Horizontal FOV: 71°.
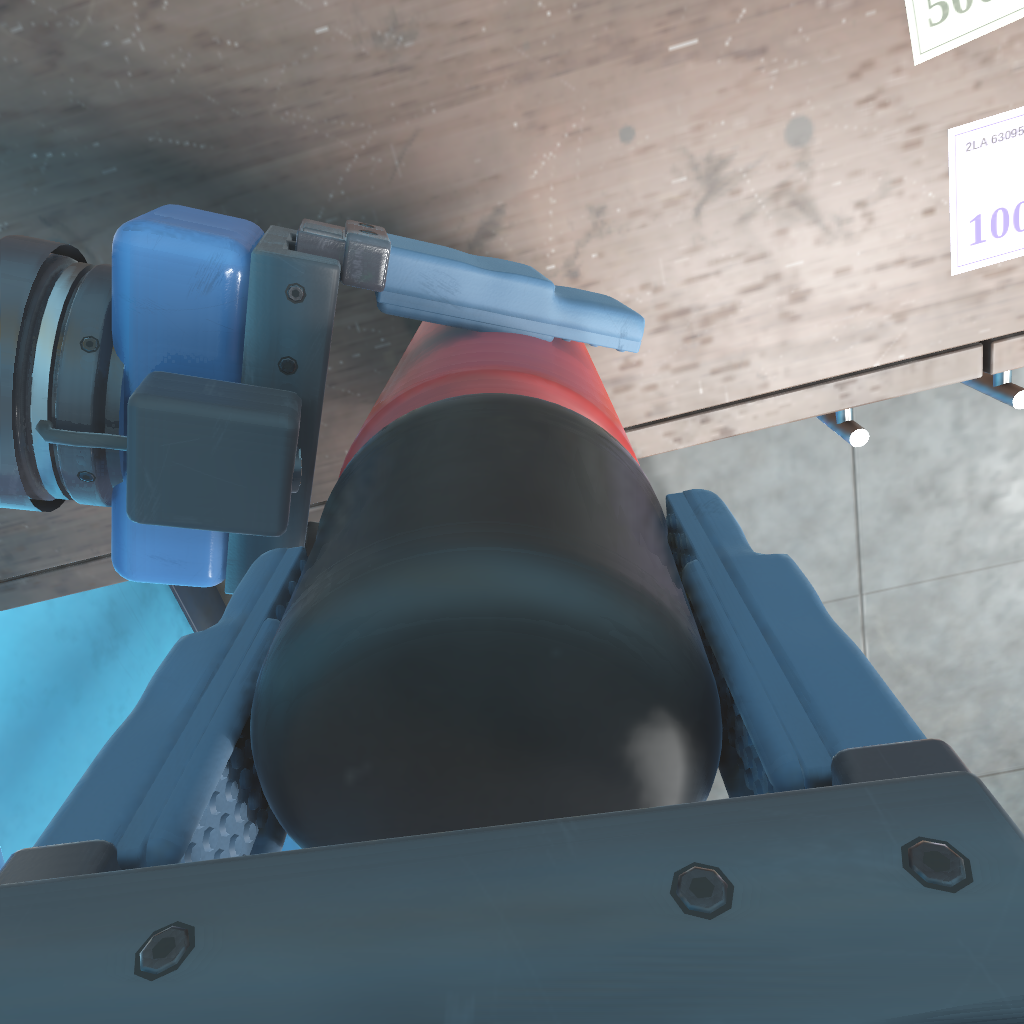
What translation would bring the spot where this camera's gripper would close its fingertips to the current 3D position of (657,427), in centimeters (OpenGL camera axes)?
(8.0, 5.8, -22.4)

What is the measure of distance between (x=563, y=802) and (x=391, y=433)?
74mm

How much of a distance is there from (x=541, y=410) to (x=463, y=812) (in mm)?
72

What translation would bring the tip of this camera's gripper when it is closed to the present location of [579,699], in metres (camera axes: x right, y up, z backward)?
(0.013, -0.011, 0.059)

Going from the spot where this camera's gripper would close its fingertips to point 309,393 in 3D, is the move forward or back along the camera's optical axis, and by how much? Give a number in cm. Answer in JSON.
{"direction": "forward", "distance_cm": 3.0}

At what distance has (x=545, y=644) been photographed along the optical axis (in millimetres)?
90

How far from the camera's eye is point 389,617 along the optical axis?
0.089 m

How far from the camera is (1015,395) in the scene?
1.366 feet

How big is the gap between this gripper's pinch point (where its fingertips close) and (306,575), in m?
0.052

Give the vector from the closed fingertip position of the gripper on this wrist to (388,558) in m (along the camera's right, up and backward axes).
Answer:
(-0.012, 0.008, 0.060)

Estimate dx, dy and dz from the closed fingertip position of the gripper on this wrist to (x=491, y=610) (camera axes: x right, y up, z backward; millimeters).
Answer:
(1, 2, 64)

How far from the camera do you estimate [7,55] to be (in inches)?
11.92

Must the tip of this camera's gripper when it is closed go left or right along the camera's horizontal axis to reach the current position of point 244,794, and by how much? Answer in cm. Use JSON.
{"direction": "left", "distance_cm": 3.6}

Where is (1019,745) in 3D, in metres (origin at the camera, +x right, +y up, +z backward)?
(1.116, -0.514, -1.588)

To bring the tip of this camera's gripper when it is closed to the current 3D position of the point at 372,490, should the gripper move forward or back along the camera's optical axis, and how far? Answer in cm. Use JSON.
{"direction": "back", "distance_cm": 3.5}

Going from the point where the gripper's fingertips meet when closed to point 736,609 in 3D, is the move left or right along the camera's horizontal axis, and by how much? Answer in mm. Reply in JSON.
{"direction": "right", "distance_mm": 37}

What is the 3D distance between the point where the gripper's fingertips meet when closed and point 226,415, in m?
0.069

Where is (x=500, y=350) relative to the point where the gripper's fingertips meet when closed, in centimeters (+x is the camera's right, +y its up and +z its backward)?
(0.1, 5.3, -2.3)

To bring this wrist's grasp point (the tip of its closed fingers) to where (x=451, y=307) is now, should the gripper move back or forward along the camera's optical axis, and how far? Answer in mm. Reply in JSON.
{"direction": "forward", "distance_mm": 37}

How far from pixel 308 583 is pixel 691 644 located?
0.177 ft
